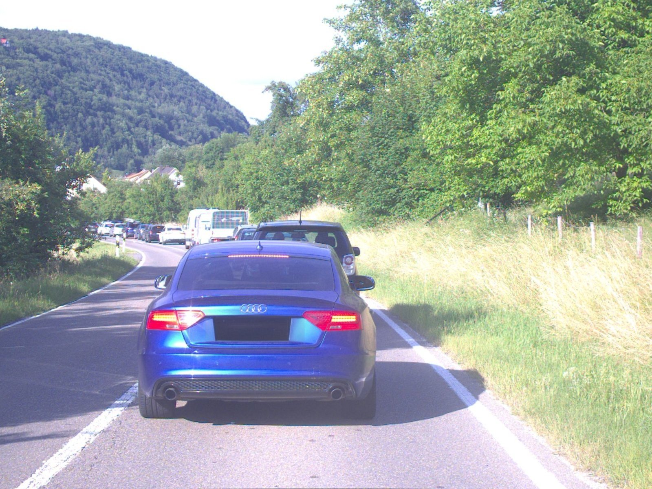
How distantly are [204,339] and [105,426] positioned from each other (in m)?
1.22

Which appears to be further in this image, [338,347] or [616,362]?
[616,362]

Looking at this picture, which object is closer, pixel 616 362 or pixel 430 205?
pixel 616 362

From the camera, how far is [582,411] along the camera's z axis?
10.8 meters

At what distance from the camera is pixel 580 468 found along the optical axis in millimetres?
8886

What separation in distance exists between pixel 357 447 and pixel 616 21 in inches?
1071

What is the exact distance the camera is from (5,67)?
1426 inches

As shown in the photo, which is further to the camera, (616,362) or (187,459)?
(616,362)

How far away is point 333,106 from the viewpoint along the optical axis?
67.5 metres

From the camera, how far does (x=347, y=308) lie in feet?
32.6

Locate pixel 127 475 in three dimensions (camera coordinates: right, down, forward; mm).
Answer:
(-1191, 1375, 8370)

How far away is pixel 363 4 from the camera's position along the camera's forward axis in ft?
230

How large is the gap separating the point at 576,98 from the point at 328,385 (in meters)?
24.1

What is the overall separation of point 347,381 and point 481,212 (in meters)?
36.4

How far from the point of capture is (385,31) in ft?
229

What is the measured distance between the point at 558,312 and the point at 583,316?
3373mm

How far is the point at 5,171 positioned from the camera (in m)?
34.6

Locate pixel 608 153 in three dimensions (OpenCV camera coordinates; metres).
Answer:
(7.08, -2.27, 35.07)

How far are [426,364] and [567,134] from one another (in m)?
18.9

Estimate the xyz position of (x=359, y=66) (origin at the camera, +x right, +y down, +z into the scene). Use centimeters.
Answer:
(164, -863, 6812)

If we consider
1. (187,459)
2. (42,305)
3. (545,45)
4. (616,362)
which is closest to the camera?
(187,459)

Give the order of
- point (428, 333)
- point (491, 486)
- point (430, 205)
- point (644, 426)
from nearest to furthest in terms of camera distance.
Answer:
point (491, 486) < point (644, 426) < point (428, 333) < point (430, 205)

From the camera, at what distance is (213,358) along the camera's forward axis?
32.2 feet
